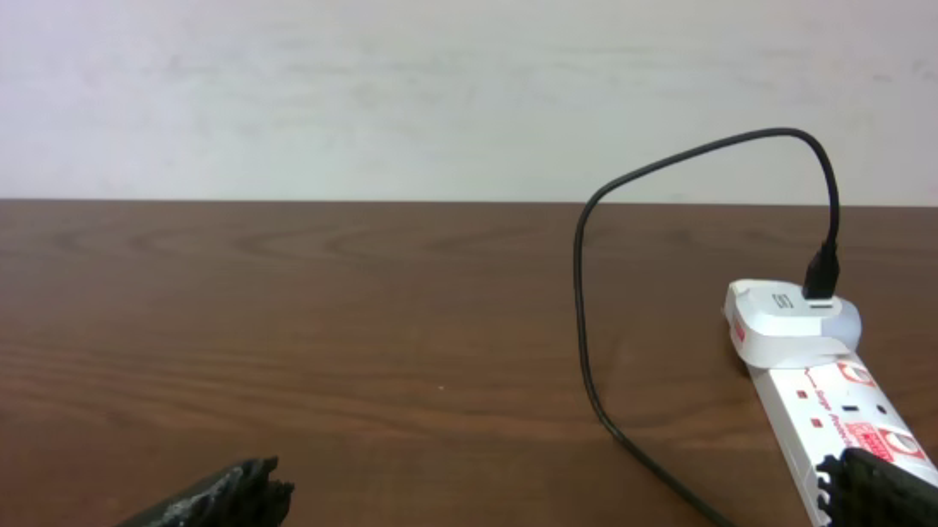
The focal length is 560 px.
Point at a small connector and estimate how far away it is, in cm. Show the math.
Pixel: (820, 283)
Endpoints: (820, 248), (820, 298)
Size in pixels = 298 - 248 = 50 px
Real size ≈ 3.0 cm
Distance from the camera = focal length × real size / size in pixels = 560 × 3.0 / 50 = 33.6 cm
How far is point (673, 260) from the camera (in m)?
0.48
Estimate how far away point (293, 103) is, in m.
0.56
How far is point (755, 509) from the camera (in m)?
0.27
